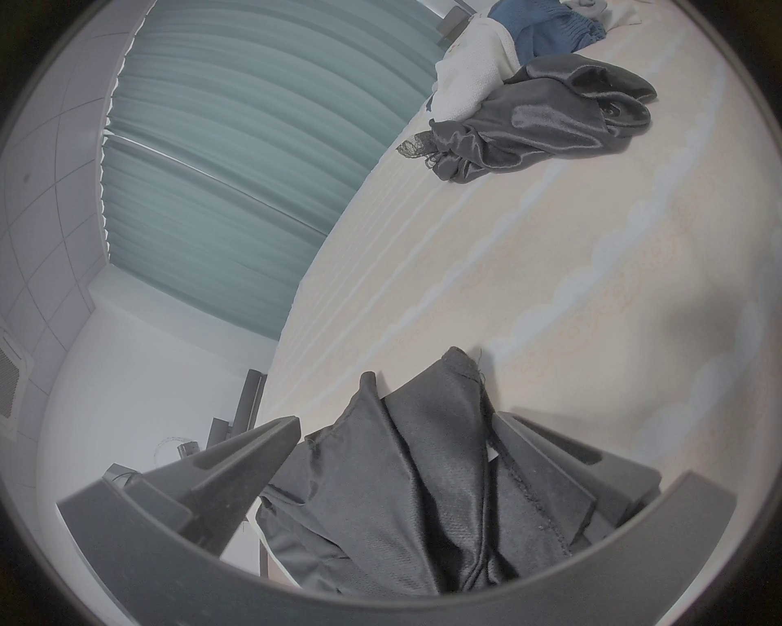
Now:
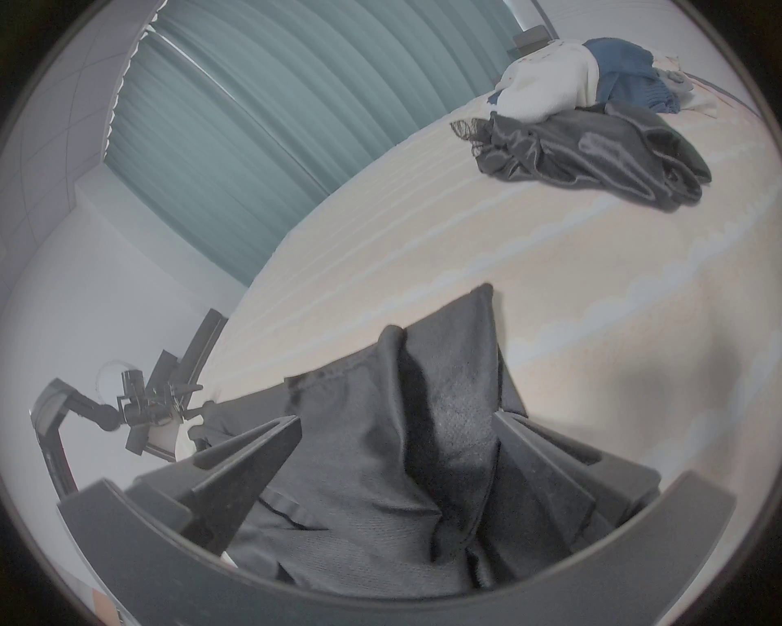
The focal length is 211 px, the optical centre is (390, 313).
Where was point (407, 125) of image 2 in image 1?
[377, 150]
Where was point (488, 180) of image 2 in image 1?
[450, 186]
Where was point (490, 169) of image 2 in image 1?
[447, 175]
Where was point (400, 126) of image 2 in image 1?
[372, 153]
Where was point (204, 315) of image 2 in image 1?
[245, 376]
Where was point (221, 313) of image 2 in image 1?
[260, 371]
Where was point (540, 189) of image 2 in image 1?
[494, 180]
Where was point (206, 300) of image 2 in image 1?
[243, 363]
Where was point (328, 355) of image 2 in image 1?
[352, 389]
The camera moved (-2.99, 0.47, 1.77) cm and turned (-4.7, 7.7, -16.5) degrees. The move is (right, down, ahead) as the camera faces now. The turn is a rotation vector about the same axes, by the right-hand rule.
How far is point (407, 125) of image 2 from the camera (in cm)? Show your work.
In image 1: (377, 150)
Lens distortion: too large to triangulate
Depth by eye: about 105.9 cm
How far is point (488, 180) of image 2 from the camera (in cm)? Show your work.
In image 1: (450, 186)
Lens distortion: too large to triangulate
Depth by eye: about 21.1 cm
